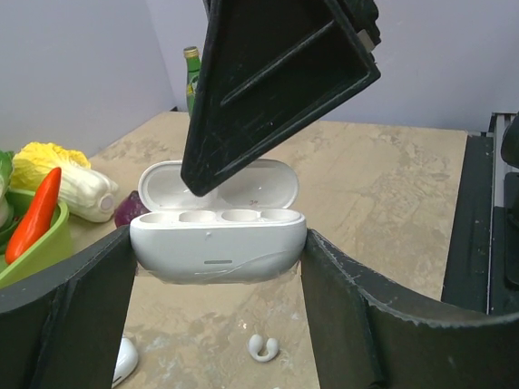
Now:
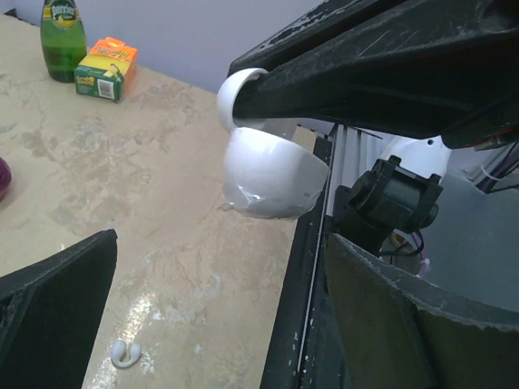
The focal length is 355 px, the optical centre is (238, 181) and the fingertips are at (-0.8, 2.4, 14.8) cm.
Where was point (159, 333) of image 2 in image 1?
[297, 332]
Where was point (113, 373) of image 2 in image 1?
[252, 366]
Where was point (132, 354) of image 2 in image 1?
[269, 349]
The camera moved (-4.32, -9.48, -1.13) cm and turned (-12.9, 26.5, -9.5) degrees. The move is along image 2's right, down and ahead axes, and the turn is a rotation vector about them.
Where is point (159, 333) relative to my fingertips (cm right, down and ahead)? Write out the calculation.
In image 1: (297, 332)
Lens distortion: small
Without the rotation = (297, 332) rotated by (12.9, -26.5, 9.5) degrees = (112, 242)
Parallax in y = 242 - 333 = -91 px
Pixels from centre = 242 - 181 = 61 px
Depth = (focal length * move down - pixels from centre * move ahead) / parallax = (355 * (-9.48) - 61 * (-1.13)) / (-91) = (-3365.4 - (-68.93)) / (-91) = -3296.47 / (-91) = 36.2 cm
Right of the camera ~ -8.1 cm
Down from the camera ~ 15.7 cm
From the fingertips = (right, down, depth) - fingertips = (-8.1, 15.7, 36.2) - (-0.8, 2.4, 14.8) = (-7.3, 13.3, 21.4) cm
Is that point where the fingertips would close? no
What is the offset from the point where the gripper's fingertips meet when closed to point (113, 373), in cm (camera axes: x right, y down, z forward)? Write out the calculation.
In image 1: (252, 366)
Lens distortion: small
Without the rotation = (252, 366) rotated by (12.9, -26.5, 9.5) degrees = (59, 273)
Parallax in y = 273 - 373 = -100 px
Pixels from centre = 273 - 181 = 92 px
Depth = (focal length * move down - pixels from centre * move ahead) / parallax = (355 * (-9.48) - 92 * (-1.13)) / (-100) = (-3365.4 - (-103.96)) / (-100) = -3261.44 / (-100) = 32.6 cm
Right of the camera ~ -11.6 cm
Down from the camera ~ 17.8 cm
From the fingertips = (right, down, depth) - fingertips = (-11.6, 17.8, 32.6) - (-0.8, 2.4, 14.8) = (-10.8, 15.4, 17.8) cm
Is that point where the fingertips would close? no
